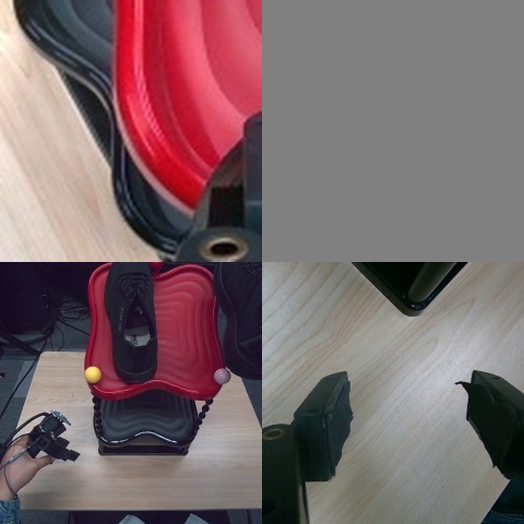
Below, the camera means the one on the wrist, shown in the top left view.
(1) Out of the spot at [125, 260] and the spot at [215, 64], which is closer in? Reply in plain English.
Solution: The spot at [215, 64] is closer.
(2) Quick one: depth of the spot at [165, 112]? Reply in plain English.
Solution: Its depth is about 22.5 cm.
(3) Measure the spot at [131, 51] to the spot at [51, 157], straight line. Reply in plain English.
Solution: About 32.0 cm, straight-line.
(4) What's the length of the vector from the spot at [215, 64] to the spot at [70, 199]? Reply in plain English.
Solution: Approximately 32.5 cm.
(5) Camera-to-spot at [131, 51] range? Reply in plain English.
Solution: The spot at [131, 51] sits about 23.1 cm away.
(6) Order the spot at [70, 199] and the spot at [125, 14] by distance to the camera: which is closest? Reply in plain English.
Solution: The spot at [125, 14] is the nearer one.
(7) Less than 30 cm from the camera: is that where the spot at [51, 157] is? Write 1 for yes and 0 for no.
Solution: 0
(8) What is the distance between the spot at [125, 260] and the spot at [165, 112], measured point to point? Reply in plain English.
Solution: The distance is about 31.7 cm.
